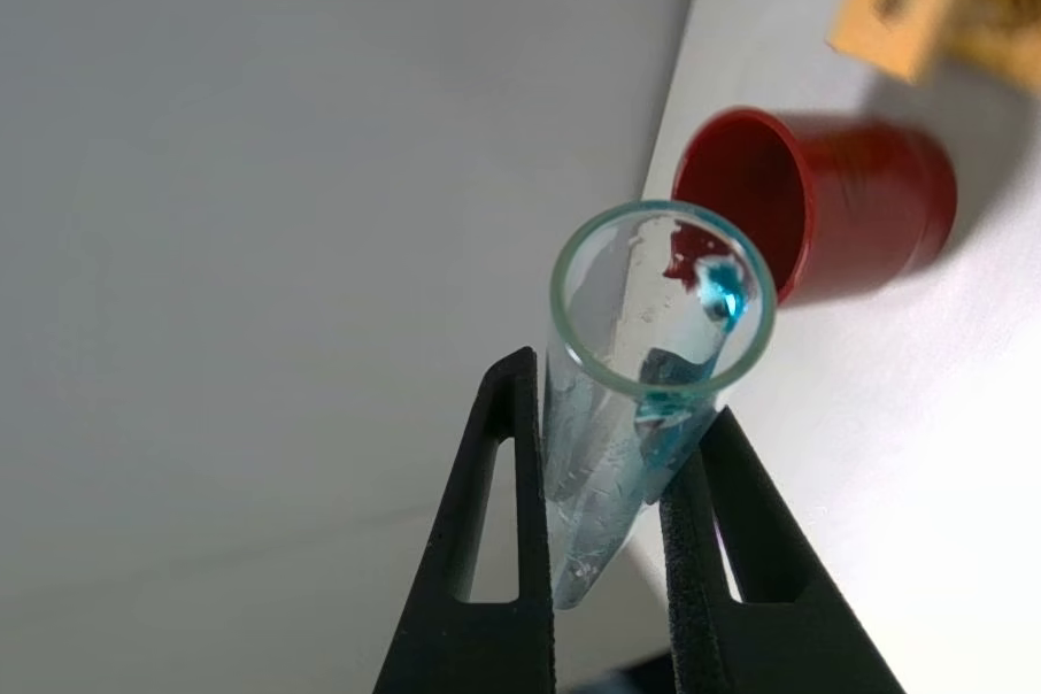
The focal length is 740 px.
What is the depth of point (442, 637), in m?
0.079
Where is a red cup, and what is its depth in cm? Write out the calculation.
Position in the image: (835, 205)
Edges: (805, 304), (821, 116)
Size in pixels = sqrt((821 - 805)^2 + (304 - 116)^2) = 189 px
True size ≈ 7.2 cm
Depth = focal length * true size / size in pixels = 740 * 7.2 / 189 = 28.2 cm
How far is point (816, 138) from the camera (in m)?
0.271
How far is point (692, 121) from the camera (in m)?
0.432
